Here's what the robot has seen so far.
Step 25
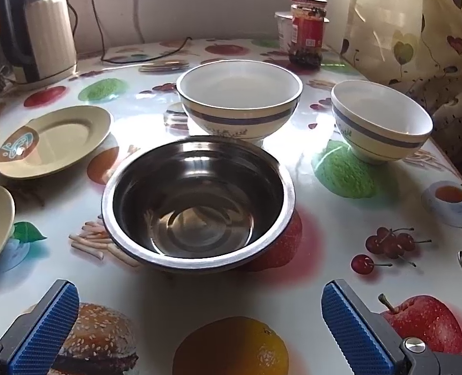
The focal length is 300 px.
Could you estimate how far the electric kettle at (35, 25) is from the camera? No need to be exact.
400 mm.
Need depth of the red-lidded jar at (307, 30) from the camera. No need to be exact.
464 mm.
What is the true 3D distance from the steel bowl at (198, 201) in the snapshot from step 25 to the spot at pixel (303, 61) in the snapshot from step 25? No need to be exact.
404 mm.
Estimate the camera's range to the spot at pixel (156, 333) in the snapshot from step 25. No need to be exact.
157 mm.
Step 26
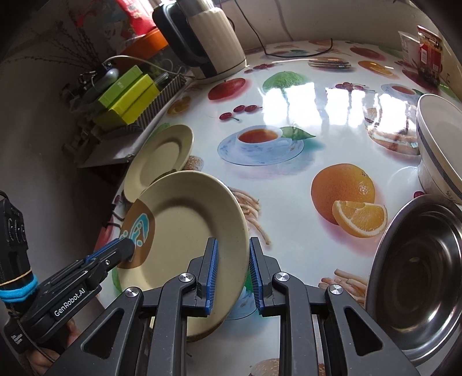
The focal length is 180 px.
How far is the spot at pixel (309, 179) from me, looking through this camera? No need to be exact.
161 mm.
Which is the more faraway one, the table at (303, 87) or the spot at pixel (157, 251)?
The table at (303, 87).
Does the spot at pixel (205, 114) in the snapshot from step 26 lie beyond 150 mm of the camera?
Yes.
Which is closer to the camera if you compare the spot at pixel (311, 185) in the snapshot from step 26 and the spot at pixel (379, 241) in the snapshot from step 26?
The spot at pixel (379, 241) in the snapshot from step 26.
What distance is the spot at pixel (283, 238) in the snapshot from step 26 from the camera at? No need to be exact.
148 mm.
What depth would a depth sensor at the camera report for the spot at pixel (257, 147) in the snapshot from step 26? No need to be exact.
208 mm.
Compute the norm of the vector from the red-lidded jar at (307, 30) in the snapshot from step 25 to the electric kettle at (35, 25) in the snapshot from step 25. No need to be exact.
501 mm.
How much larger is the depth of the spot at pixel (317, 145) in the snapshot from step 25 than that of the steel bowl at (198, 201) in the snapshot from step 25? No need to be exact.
76 mm.
